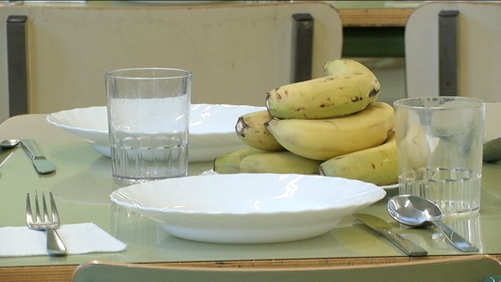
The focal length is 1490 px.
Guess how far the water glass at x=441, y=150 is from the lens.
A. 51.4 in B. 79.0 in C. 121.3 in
A
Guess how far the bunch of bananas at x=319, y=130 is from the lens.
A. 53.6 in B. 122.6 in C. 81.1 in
A
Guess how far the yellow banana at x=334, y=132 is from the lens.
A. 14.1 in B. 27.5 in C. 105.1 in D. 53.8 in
D
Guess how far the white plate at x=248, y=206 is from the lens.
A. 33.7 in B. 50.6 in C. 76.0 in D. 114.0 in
B
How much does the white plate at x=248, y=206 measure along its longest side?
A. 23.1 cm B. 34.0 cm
A
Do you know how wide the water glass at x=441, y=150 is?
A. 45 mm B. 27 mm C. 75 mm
C
